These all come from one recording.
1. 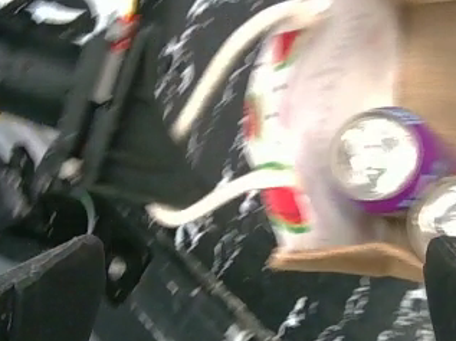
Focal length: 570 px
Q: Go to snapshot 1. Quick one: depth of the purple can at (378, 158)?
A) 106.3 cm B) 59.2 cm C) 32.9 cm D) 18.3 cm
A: C) 32.9 cm
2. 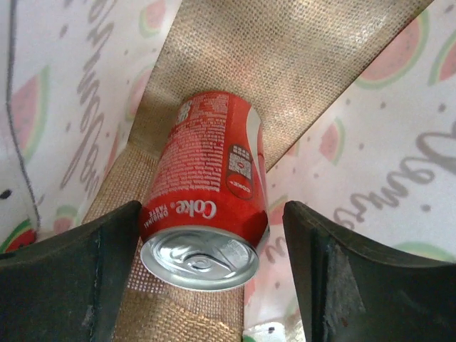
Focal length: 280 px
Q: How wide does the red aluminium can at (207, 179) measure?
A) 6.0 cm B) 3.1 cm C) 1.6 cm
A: A) 6.0 cm
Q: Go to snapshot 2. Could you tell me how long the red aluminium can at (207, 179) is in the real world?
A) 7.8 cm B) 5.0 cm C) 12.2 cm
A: C) 12.2 cm
